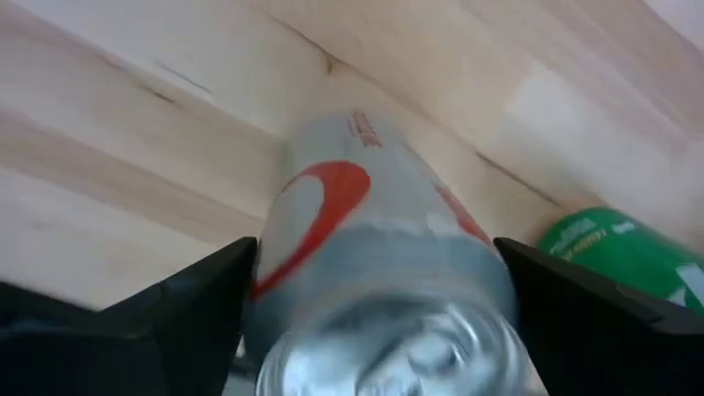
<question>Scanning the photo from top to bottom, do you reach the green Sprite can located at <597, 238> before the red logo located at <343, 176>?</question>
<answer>no</answer>
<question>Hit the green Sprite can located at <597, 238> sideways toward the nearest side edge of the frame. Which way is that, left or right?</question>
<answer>right</answer>
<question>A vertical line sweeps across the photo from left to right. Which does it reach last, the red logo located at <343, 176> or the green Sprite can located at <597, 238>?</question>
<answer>the green Sprite can</answer>
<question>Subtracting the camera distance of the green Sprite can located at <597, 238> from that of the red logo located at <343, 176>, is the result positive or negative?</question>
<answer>negative</answer>
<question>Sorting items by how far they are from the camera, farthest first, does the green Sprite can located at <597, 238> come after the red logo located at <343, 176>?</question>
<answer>no</answer>
